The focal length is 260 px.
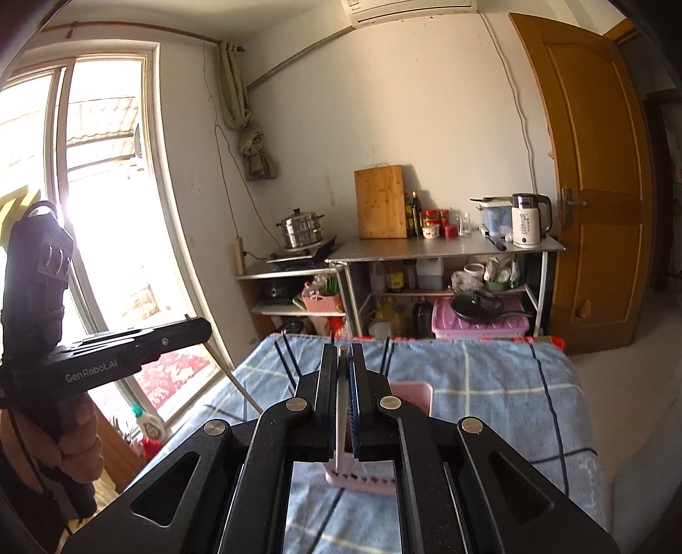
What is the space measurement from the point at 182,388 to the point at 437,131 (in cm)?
234.0

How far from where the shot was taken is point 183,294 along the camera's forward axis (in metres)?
1.394

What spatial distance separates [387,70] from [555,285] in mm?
1582

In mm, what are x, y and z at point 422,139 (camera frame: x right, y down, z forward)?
(493, -867, 1328)

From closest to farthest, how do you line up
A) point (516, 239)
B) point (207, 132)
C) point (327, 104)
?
point (516, 239) < point (207, 132) < point (327, 104)

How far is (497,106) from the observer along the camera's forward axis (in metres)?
1.051

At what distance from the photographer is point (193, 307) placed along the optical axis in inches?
55.16

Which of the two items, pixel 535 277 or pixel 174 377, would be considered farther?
pixel 174 377

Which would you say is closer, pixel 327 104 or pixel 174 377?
pixel 327 104

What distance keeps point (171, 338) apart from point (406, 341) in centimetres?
54.4

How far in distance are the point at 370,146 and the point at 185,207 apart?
1.158 metres

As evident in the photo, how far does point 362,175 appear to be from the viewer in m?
1.525

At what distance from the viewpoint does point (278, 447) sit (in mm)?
58

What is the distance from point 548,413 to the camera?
297mm

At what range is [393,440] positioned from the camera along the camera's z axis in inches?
2.58

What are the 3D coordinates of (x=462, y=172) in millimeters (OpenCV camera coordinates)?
(723, -666, 1316)

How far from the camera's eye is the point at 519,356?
0.444 m

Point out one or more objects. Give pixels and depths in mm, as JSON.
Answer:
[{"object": "pink utensil holder", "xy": [411, 393], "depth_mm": 305}, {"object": "checked cloth", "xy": [489, 383], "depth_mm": 414}]
